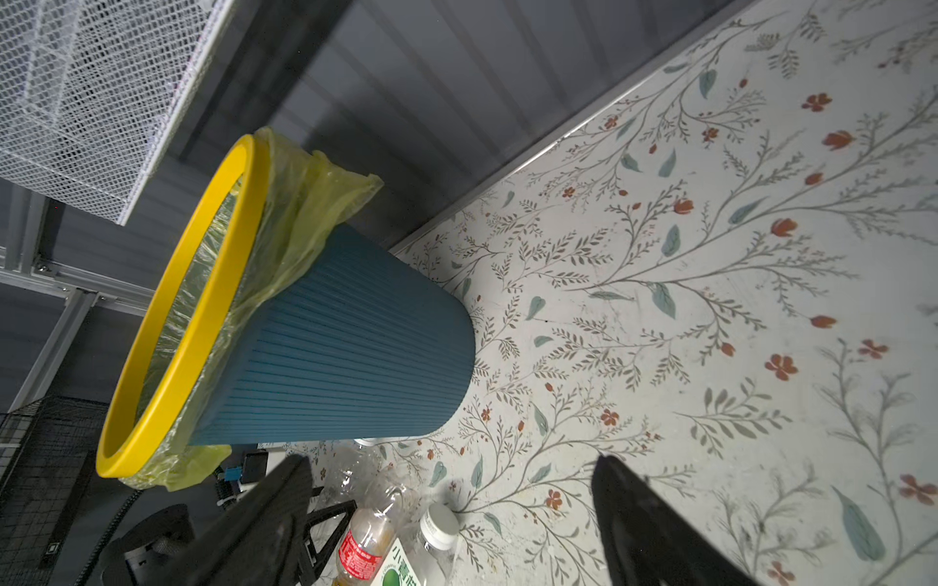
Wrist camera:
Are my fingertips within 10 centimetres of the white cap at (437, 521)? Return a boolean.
false
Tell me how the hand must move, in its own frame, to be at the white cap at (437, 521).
1.2 centimetres to the left, then 27.4 centimetres down, then 14.2 centimetres forward
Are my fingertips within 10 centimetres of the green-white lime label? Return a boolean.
false
